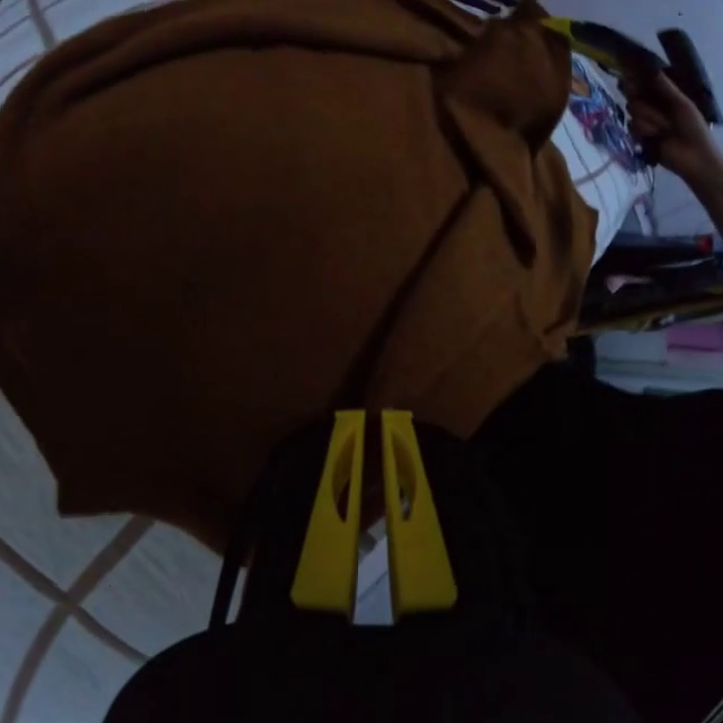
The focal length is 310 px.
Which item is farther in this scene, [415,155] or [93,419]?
[415,155]

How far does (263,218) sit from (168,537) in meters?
0.183

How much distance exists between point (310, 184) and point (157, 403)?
14.3 centimetres

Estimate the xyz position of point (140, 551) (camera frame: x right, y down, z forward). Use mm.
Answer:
(-128, 102, 128)

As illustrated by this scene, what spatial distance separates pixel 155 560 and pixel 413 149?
0.313 meters

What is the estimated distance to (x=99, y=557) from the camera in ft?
0.374

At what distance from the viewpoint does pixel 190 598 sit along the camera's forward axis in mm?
136

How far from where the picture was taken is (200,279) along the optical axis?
5.57 inches

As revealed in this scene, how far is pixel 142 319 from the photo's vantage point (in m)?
0.129

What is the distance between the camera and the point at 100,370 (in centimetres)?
11.9

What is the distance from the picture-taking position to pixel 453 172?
0.216 metres

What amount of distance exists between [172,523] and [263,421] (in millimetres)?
77

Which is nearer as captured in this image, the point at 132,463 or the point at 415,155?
the point at 132,463

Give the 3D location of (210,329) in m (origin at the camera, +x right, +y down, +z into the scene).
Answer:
(-0.074, -0.018, 0.144)

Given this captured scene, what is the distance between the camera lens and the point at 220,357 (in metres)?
0.147

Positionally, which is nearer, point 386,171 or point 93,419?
point 93,419

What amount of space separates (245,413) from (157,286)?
0.258 feet

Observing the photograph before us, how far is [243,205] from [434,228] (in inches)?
5.04

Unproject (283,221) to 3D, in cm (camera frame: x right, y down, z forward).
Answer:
(-4.1, -7.7, 15.9)

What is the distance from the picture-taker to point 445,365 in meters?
0.213

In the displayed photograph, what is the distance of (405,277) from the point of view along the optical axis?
200 mm
